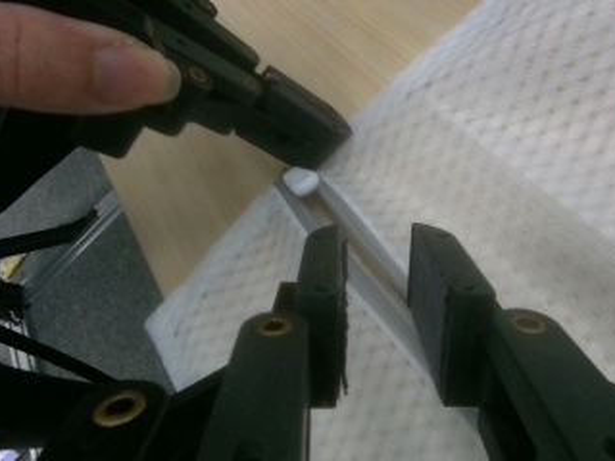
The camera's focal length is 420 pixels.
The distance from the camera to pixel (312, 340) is 7.4cm.
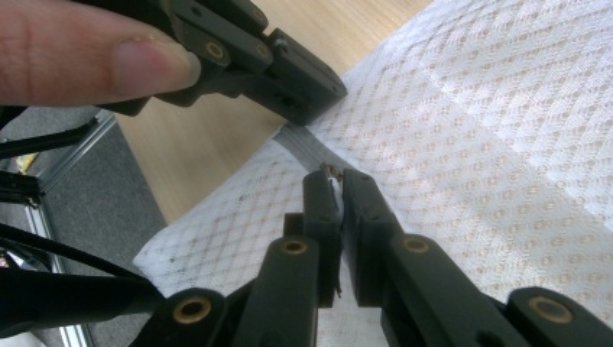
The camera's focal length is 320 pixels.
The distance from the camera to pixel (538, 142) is 11.6cm.
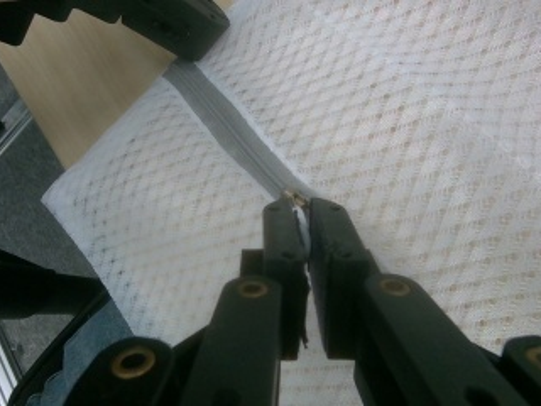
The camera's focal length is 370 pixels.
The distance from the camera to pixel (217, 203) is 15.9cm.
